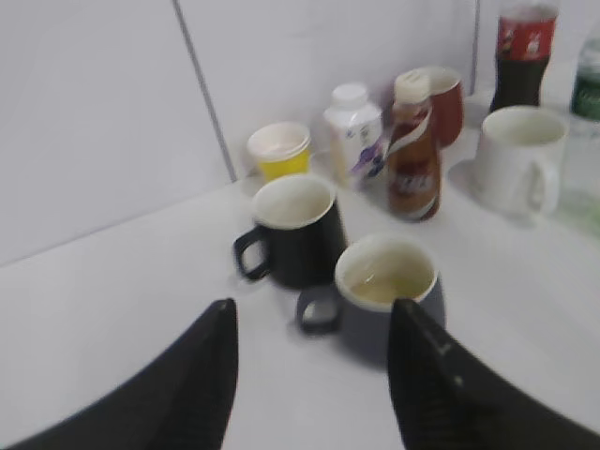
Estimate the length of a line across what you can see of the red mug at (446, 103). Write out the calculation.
Real size ≈ 10.1 cm
Edges: (441, 66), (453, 141)
Size in pixels = √((453 - 441)² + (141 - 66)²) = 76 px
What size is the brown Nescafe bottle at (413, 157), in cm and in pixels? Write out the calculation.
Real size ≈ 16.1 cm
Edges: (413, 70), (413, 220)
Size in pixels = 220 - 70 = 150 px
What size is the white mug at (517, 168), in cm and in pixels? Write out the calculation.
Real size ≈ 11.8 cm
Edges: (511, 215), (526, 106)
Size in pixels = √((526 - 511)² + (215 - 106)²) = 110 px
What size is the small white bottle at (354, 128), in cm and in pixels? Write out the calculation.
Real size ≈ 11.6 cm
Edges: (347, 84), (363, 180)
Size in pixels = √((363 - 347)² + (180 - 84)²) = 97 px
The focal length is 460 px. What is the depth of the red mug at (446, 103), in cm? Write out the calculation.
Depth = focal length · real size / size in pixels = 460 · 10.1 / 76 = 61.1 cm
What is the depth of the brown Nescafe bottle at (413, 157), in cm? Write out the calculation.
Depth = focal length · real size / size in pixels = 460 · 16.1 / 150 = 49.4 cm
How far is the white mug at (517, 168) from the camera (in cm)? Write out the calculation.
Depth = focal length · real size / size in pixels = 460 · 11.8 / 110 = 49.3 cm
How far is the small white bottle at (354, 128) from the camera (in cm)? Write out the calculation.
Depth = focal length · real size / size in pixels = 460 · 11.6 / 97 = 55.0 cm
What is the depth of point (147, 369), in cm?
8.4
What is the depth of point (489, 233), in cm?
48.6
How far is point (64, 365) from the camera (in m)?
0.43
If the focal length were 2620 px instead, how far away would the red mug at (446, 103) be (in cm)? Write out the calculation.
Depth = focal length · real size / size in pixels = 2620 · 10.1 / 76 = 348.2 cm
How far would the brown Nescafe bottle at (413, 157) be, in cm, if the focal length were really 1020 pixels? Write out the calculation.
Depth = focal length · real size / size in pixels = 1020 · 16.1 / 150 = 109.5 cm
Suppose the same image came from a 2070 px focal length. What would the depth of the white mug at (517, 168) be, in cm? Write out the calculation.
Depth = focal length · real size / size in pixels = 2070 · 11.8 / 110 = 222.1 cm
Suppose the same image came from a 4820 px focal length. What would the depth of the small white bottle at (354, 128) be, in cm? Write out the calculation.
Depth = focal length · real size / size in pixels = 4820 · 11.6 / 97 = 576.4 cm
